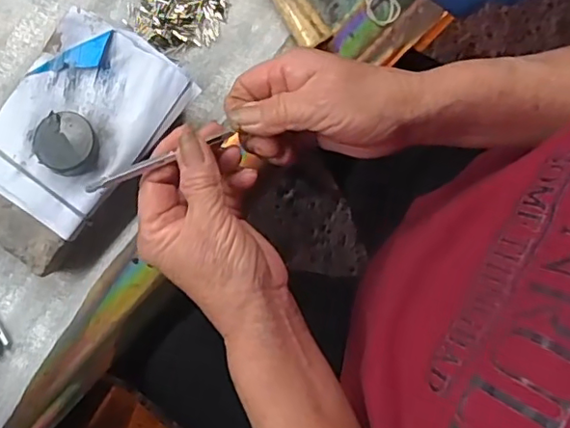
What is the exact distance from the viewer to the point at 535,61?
0.343 m

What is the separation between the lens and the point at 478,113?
1.092ft

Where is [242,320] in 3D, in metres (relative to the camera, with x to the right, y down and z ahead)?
(-0.025, 0.054, 0.313)

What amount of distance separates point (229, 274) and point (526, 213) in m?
0.144

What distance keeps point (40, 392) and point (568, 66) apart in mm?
382

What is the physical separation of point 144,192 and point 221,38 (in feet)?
0.545

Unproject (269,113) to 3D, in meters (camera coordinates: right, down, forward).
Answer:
(-0.011, -0.058, 0.327)

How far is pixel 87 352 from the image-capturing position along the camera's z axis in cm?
40.2

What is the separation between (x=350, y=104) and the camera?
0.314 metres

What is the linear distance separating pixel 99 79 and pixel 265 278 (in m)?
0.173

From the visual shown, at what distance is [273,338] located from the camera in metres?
0.317

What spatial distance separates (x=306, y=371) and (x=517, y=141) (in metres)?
0.177

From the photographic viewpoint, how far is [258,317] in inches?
12.33

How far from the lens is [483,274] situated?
11.88 inches

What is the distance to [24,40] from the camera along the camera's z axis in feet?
1.287

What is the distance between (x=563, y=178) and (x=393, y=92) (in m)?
0.088

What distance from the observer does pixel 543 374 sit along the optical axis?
249 mm

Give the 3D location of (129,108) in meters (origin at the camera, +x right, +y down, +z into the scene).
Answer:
(-0.105, -0.071, 0.367)
